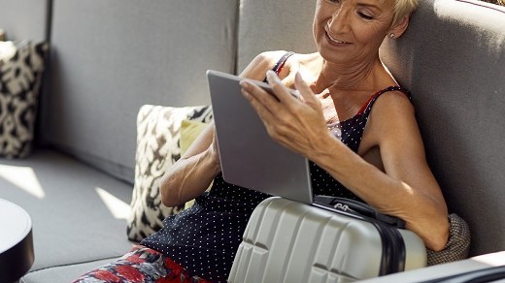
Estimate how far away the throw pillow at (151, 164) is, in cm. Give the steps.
Edges: (152, 104), (139, 242)
Real span ≈ 37.5 cm
Span in pixels = sqrt((152 - 139)^2 + (242 - 104)^2) = 139 px
Focal length ≈ 1030 px
Distance = focal length * real span / span in pixels = 1030 * 37.5 / 139 = 277.9 cm
